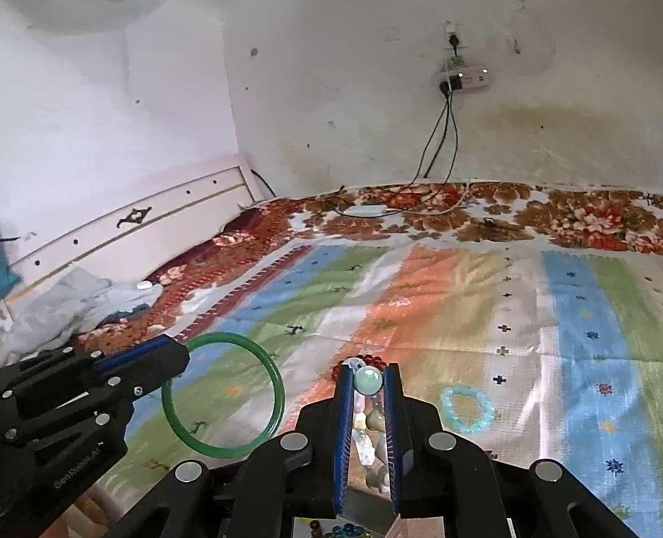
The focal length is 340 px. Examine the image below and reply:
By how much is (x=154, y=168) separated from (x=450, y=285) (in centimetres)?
109.6

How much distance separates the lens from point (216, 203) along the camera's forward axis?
4.331 feet

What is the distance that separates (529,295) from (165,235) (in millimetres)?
1112

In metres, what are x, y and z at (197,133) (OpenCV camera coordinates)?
(-0.570, -0.569, 1.276)

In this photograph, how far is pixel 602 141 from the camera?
80.0cm

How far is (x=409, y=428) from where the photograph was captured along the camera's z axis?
0.082 metres

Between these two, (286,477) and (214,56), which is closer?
(286,477)

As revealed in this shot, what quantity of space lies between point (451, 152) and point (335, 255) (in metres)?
0.578

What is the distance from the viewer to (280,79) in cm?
126.8

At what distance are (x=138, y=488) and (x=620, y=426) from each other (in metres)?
0.546

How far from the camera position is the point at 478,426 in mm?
314

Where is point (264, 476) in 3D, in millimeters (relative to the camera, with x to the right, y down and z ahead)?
(-16, 45, 64)

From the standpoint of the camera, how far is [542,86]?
0.833 meters

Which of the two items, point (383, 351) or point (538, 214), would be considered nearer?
point (383, 351)

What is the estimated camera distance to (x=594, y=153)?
0.833 meters

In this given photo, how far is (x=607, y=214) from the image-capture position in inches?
29.43

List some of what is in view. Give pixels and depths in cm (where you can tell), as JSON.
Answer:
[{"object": "light-blue bead bracelet", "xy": [450, 402]}, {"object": "striped bedspread", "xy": [624, 376], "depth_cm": 30.0}, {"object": "pastel bead bracelet", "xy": [367, 379]}, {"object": "bangle", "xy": [279, 393]}]

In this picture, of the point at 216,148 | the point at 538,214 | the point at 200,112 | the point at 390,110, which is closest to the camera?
the point at 538,214
